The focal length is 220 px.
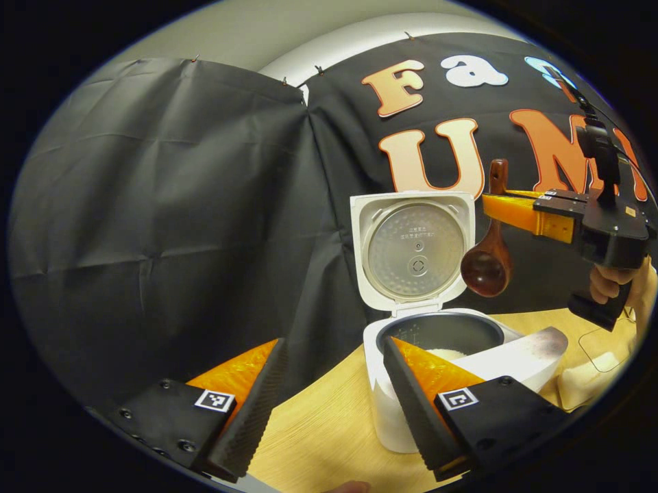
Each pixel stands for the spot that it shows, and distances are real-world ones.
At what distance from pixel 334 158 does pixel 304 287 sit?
1.909ft

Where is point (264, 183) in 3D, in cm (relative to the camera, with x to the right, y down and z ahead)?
(-21.3, -23.4, 67.2)

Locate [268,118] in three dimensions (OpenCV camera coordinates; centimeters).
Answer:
(-25.1, -59.9, 73.3)

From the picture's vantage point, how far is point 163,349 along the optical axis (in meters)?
0.399

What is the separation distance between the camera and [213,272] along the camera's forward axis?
533mm

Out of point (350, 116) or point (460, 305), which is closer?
point (460, 305)

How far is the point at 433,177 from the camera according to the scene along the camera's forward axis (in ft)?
1.788

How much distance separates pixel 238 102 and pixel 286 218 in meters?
0.597

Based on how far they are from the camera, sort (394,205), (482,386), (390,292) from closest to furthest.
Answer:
(482,386), (394,205), (390,292)

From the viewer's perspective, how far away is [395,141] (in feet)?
1.987

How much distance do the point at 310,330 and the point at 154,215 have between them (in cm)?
62.8

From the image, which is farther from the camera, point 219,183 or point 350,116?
point 350,116

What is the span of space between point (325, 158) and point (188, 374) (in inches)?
39.14

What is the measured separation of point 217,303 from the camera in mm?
535

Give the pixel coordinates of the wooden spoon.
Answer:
(488, 263)

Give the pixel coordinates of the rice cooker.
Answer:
(390, 413)

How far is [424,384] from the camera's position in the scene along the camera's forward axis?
7.9 centimetres

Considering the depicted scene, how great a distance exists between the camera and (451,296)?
1.243 feet

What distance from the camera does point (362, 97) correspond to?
0.667 m
